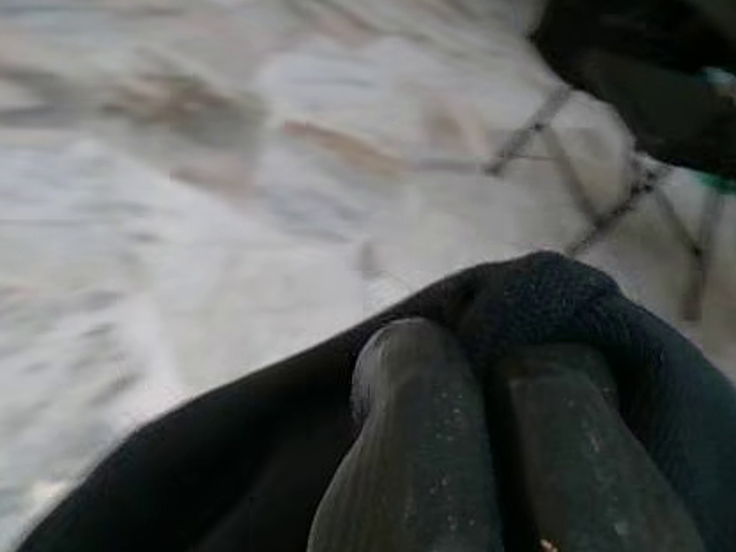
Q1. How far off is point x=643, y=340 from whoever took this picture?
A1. About 8.8 cm.

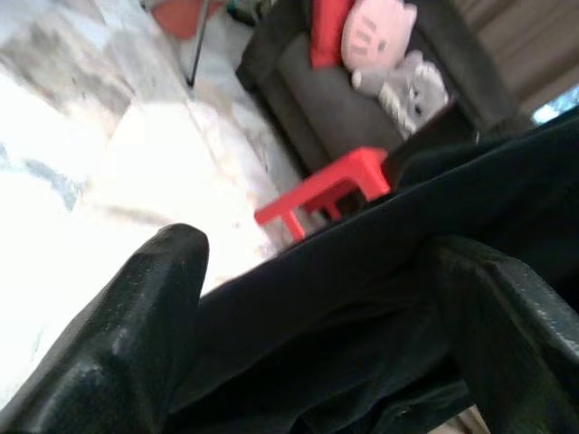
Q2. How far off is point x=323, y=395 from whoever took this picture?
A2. About 11.6 cm.

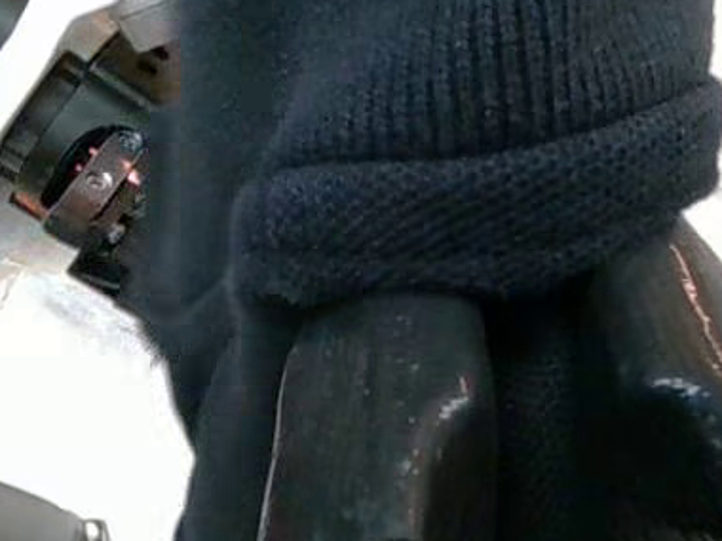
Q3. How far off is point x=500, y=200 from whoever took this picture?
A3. About 6.2 cm.

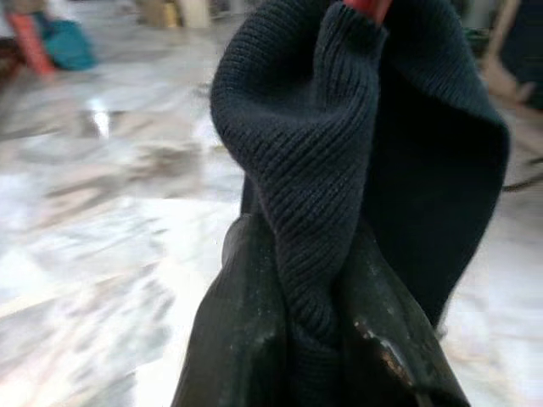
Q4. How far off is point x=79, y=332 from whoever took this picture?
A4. About 84.9 cm.

